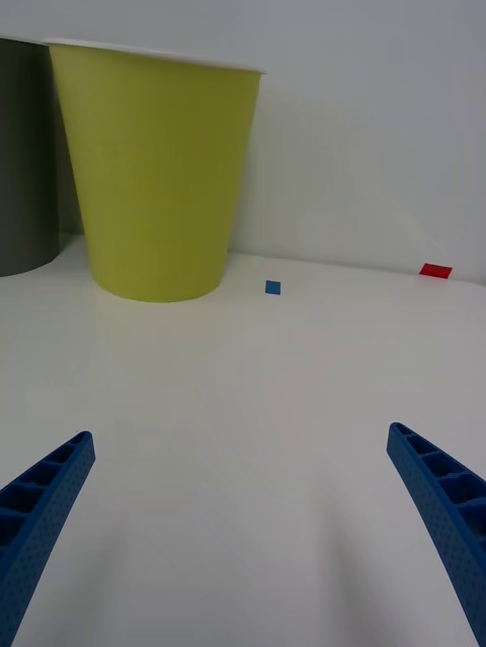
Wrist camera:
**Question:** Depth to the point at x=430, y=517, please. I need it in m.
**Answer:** Around 0.107 m.

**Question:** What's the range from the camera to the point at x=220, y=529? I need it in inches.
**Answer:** Around 8.7 in.

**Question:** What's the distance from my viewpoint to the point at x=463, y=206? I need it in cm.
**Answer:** Around 54.1 cm.

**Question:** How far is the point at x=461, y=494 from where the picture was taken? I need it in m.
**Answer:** Around 0.110 m.

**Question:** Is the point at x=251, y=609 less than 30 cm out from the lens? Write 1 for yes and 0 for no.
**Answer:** 1

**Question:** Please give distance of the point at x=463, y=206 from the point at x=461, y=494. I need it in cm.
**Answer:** Around 53.9 cm.

